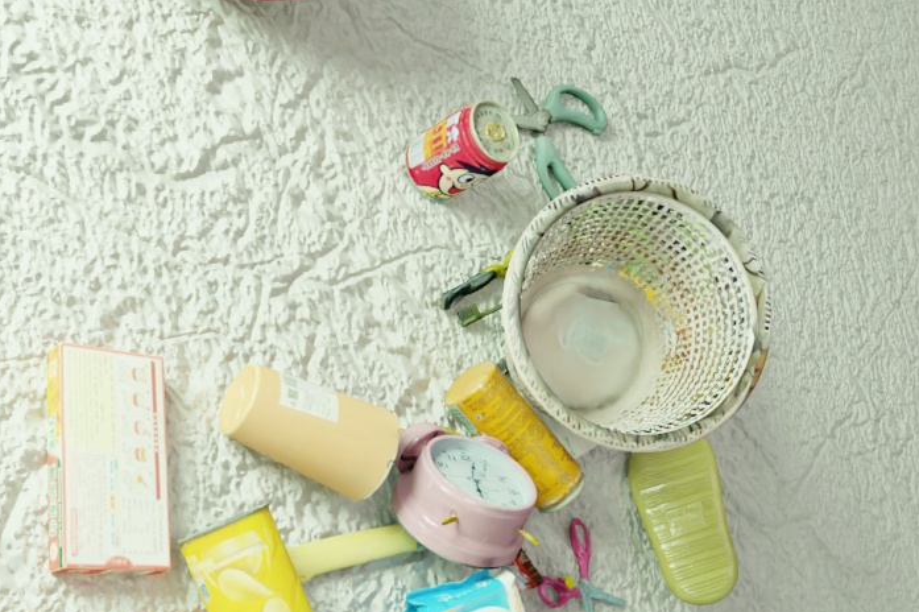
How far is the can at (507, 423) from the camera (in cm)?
109.9
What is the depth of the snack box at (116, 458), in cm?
83.3
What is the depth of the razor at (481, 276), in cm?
115.2
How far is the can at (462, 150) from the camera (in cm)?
111.5
